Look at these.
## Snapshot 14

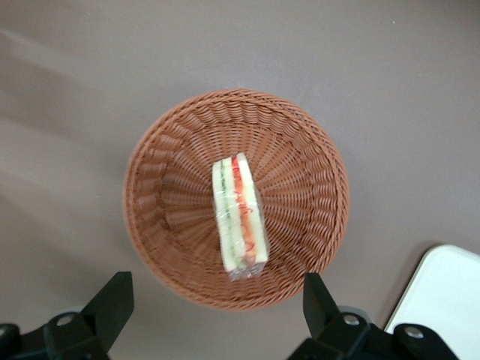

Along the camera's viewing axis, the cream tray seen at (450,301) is 17.6 inches out.
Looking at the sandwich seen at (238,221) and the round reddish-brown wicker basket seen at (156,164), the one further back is the round reddish-brown wicker basket.
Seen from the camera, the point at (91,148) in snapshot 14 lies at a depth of 16.6 inches.
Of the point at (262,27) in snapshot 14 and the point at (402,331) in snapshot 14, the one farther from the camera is the point at (262,27) in snapshot 14.
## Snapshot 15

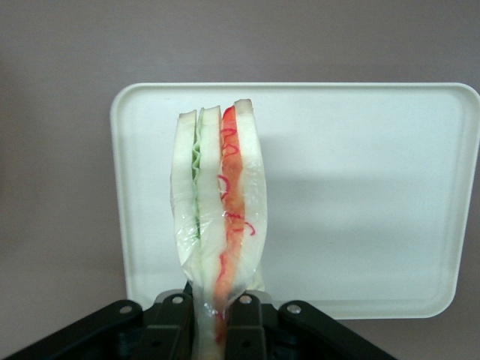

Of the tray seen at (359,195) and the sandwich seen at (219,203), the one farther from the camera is the tray.
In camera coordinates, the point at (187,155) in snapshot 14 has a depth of 16.1 inches.
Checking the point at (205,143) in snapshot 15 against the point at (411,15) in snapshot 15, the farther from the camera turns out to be the point at (411,15) in snapshot 15.
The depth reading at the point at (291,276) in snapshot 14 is 15.7 inches.
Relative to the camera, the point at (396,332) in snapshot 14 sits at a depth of 3.8 inches.
